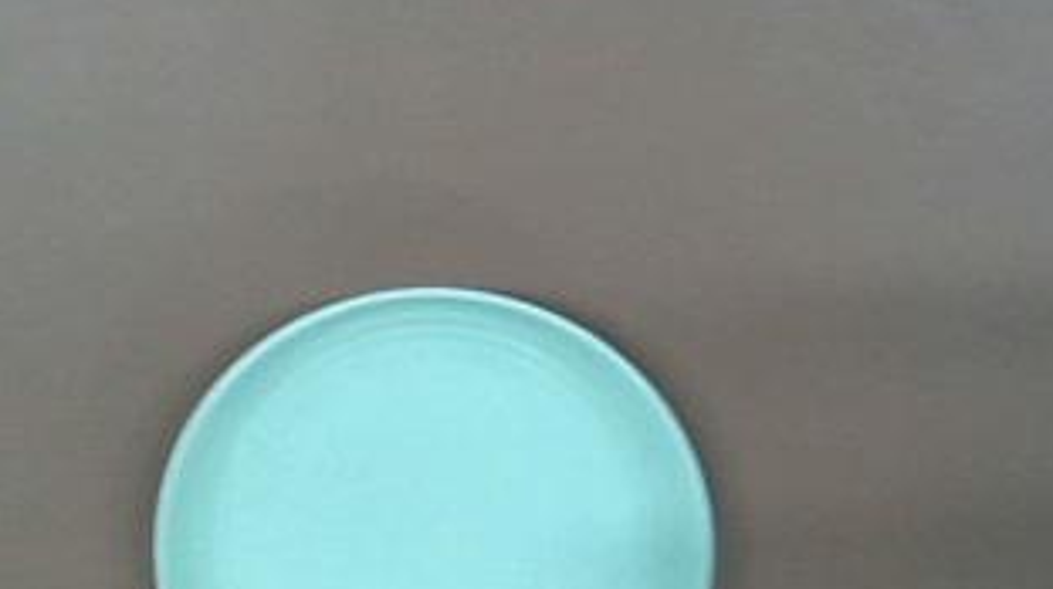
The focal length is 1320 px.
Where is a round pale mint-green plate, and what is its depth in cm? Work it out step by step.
Position in the image: (435, 550)
Endpoints: (157, 548), (712, 548)
Apparent size = 712 - 157 = 555 px
True size ≈ 19.9 cm
Depth = focal length · true size / apparent size = 1320 · 19.9 / 555 = 47.3 cm
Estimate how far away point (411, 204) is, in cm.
45.8
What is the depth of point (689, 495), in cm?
46.8
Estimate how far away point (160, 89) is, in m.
0.446
